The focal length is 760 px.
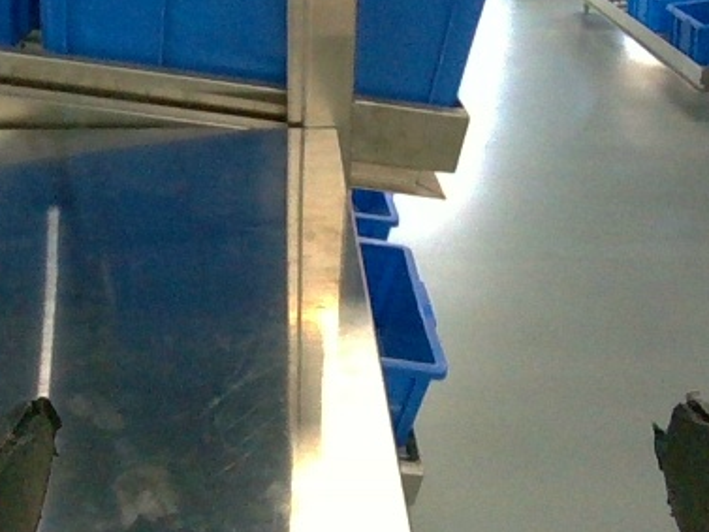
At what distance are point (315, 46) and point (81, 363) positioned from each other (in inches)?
15.81

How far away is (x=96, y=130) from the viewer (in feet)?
2.368

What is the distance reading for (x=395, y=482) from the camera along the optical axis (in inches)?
14.53

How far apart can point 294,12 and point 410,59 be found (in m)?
0.167

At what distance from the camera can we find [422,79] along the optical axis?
2.704ft

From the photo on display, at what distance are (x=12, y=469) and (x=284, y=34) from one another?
74.2cm

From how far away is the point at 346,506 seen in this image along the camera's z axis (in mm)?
354

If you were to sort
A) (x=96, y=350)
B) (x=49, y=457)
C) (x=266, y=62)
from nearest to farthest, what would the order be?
(x=49, y=457)
(x=96, y=350)
(x=266, y=62)

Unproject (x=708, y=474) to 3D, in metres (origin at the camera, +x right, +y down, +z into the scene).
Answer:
(0.041, 0.024, 0.093)

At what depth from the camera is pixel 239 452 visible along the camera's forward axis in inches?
14.90

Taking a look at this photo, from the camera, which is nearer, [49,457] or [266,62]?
[49,457]

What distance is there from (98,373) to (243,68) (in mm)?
466

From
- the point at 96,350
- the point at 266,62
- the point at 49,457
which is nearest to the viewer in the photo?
the point at 49,457

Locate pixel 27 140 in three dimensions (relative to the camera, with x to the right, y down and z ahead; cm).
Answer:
(-31.3, -12.1, 69.5)

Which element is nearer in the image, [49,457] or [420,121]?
[49,457]

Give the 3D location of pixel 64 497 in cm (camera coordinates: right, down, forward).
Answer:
(-13.6, 10.9, 34.5)

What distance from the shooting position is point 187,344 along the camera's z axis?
0.451 metres

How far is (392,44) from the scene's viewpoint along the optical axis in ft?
2.622

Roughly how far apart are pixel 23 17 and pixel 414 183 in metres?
0.483

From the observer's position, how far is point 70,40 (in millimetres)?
770

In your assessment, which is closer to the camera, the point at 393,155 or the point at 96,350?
the point at 96,350

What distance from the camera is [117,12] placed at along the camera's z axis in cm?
75.8

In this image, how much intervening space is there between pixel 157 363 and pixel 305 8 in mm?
394
